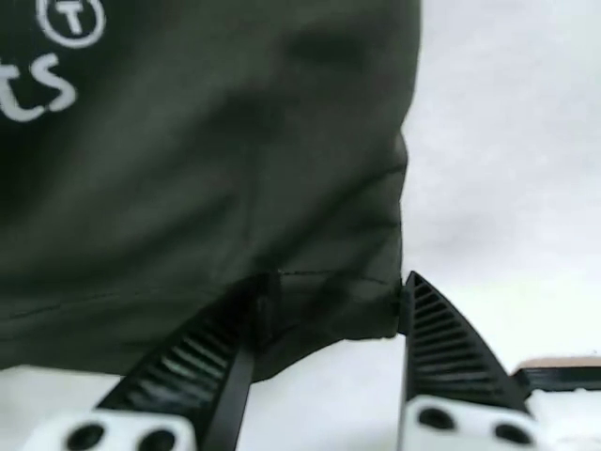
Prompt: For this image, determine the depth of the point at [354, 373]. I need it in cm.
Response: Roughly 14.4 cm.

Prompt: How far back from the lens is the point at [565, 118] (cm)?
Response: Roughly 10.8 cm.

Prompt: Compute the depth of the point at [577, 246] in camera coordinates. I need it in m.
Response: Roughly 0.125 m.

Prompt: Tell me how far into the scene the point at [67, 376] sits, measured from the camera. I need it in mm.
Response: Roughly 139 mm.

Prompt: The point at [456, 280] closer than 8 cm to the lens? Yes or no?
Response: No.

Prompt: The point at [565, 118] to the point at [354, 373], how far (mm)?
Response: Roughly 98 mm.

